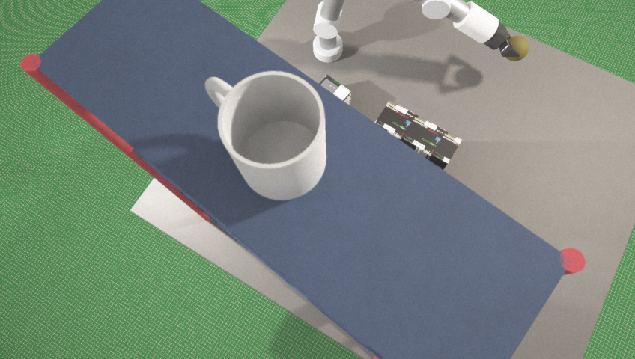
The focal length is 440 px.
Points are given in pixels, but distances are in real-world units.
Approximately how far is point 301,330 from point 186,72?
159.1 cm

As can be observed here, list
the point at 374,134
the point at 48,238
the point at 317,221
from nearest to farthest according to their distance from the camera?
the point at 317,221
the point at 374,134
the point at 48,238

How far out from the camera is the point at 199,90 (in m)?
0.408

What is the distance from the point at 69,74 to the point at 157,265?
1652 mm

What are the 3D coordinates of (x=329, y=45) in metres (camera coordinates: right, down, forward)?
(0.029, -0.339, 1.108)

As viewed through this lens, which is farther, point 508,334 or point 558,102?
point 558,102

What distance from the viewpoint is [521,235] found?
357mm

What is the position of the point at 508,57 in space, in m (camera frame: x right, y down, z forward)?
(0.444, -0.285, 1.018)

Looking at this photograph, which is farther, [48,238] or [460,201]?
[48,238]

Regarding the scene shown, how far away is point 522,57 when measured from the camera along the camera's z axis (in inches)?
39.68

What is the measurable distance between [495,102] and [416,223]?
857 mm

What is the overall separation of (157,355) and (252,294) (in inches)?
17.95

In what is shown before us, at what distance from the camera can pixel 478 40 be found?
99.0cm

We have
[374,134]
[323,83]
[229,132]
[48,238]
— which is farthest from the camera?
[48,238]

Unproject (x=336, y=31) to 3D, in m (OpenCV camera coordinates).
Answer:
(0.045, -0.349, 1.032)

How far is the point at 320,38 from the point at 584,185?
0.722 m

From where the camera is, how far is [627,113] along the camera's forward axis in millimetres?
1082

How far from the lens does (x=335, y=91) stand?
1046mm

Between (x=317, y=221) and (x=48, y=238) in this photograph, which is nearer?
(x=317, y=221)

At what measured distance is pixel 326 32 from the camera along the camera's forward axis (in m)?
1.041

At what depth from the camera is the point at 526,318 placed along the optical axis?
0.337 metres

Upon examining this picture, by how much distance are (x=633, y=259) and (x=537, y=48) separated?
1269 mm

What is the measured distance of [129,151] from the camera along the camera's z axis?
24.36 inches
